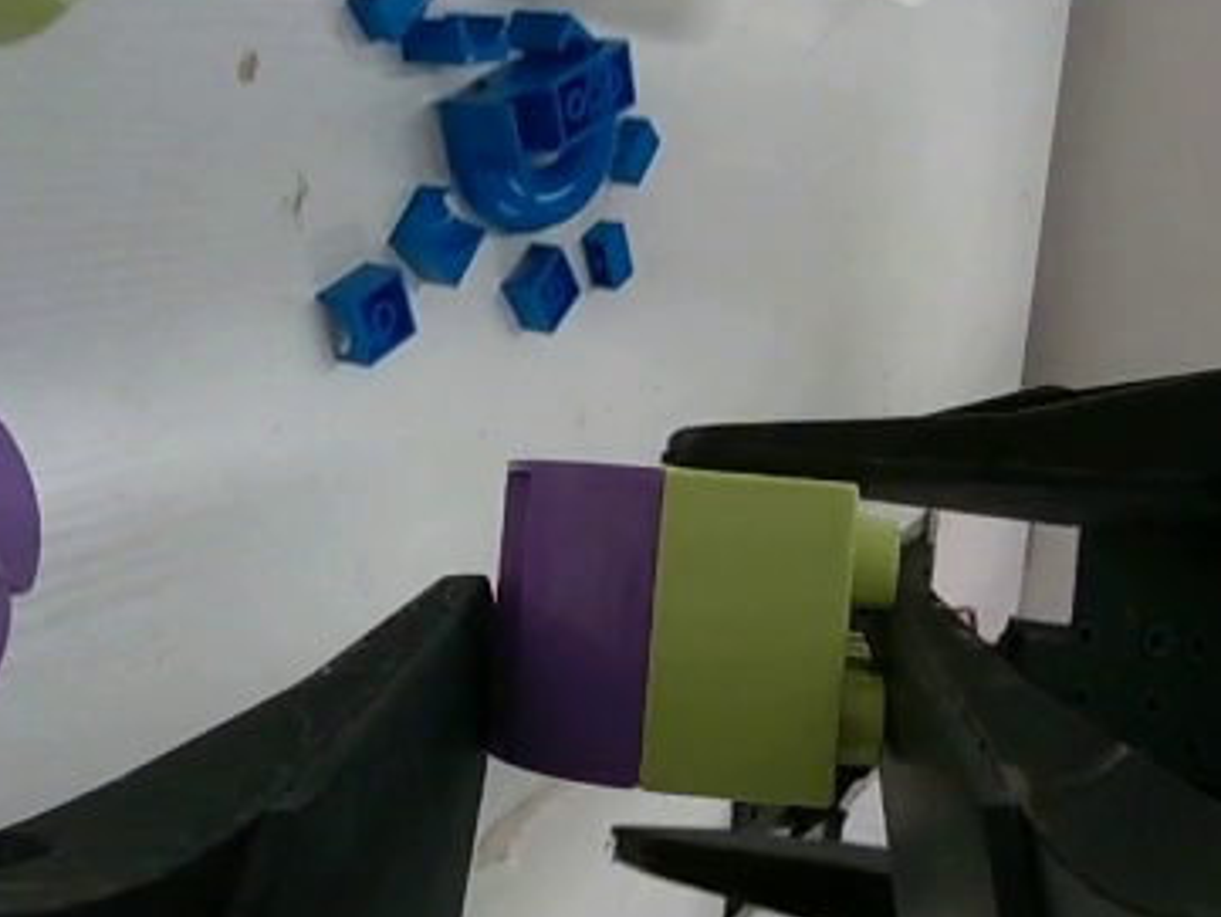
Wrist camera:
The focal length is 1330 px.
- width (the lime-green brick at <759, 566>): 1.9 cm
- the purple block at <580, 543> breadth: 1.6 cm
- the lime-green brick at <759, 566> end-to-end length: 3.2 cm
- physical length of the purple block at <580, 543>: 3.1 cm
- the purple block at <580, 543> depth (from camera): 13.5 cm
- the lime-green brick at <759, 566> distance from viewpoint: 13.2 cm
